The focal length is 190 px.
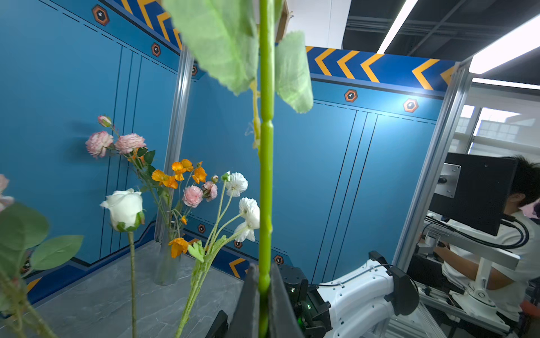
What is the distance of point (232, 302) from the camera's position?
0.692 meters

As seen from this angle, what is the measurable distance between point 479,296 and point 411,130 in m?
0.945

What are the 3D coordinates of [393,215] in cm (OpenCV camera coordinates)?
(47.0, 17.0, 68.1)

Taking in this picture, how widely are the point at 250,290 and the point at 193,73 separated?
3.184 feet

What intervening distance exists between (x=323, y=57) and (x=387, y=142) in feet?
1.234

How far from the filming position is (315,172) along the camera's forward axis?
29.50 inches

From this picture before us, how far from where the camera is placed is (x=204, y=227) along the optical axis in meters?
0.915

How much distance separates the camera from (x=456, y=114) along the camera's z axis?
0.585 m

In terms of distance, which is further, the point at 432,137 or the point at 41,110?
the point at 432,137

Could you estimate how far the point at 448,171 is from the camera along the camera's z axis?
0.720 meters

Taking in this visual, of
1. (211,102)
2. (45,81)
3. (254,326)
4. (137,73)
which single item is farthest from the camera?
(211,102)

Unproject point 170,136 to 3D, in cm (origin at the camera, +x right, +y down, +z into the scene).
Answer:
(-43.7, -12.8, 89.6)

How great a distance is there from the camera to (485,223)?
0.624 meters

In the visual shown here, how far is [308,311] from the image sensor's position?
391 millimetres

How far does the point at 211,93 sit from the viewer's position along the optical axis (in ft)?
2.814

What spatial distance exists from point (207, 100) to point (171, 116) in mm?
184

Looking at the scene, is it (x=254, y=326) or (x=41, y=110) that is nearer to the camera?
(x=254, y=326)
